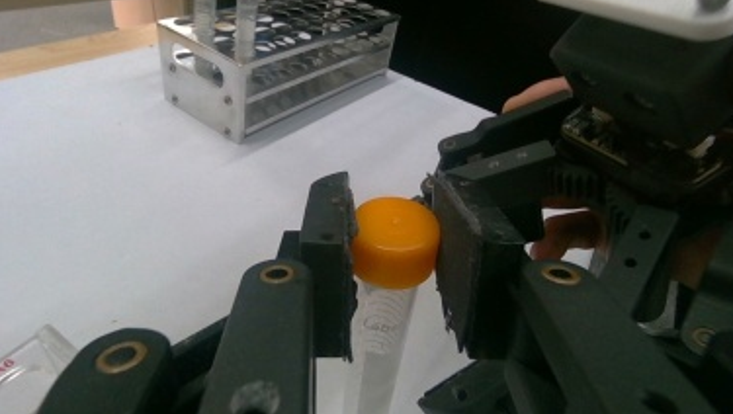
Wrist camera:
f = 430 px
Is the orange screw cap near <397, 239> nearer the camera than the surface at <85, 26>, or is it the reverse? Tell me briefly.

The orange screw cap near <397, 239> is nearer the lens.

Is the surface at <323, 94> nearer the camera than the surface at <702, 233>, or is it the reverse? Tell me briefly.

The surface at <702, 233> is nearer the lens.

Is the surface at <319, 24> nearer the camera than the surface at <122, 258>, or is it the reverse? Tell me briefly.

The surface at <122, 258> is nearer the lens.

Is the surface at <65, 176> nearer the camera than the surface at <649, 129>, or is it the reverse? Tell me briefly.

The surface at <649, 129> is nearer the lens.

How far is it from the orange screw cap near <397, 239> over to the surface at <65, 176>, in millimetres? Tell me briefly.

~296 millimeters

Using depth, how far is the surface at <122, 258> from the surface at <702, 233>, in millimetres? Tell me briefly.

approx 278 millimeters

